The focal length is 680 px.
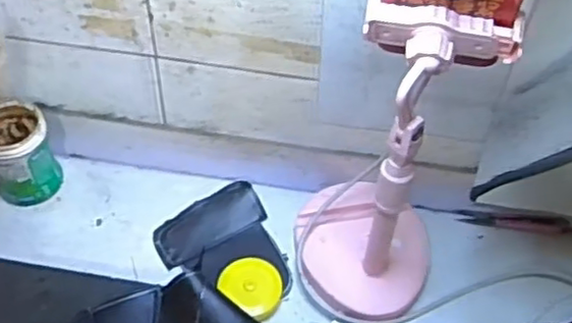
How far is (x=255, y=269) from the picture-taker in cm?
55.5

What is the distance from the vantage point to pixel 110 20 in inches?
20.95

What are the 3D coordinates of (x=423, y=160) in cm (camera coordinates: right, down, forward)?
(11.8, -0.1, 57.4)

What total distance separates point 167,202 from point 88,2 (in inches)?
7.32

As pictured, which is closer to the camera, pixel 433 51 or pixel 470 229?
pixel 433 51

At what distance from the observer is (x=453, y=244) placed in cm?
58.3

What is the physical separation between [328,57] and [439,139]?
0.12 metres

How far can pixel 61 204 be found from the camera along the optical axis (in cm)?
61.2

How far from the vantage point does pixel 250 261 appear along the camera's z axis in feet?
1.83

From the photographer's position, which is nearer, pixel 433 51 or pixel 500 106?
pixel 433 51

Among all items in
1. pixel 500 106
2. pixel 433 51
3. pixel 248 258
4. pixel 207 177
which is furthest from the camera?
pixel 207 177

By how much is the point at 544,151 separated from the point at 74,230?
0.39m

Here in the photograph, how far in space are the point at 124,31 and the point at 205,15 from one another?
7.1 cm

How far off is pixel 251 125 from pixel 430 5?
9.86 inches

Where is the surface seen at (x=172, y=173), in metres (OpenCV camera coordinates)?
(-0.104, 0.011, 0.641)

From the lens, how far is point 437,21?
0.37 m

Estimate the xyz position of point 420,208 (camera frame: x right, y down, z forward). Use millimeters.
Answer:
(123, 42, 611)

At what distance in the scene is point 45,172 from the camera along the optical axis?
59.7 cm

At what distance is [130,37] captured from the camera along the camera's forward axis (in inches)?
21.26

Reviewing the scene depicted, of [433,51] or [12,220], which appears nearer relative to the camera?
[433,51]

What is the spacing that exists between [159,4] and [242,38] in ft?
0.22

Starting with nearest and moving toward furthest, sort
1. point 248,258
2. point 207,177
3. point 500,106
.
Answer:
point 500,106, point 248,258, point 207,177

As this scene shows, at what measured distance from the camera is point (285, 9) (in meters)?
0.49
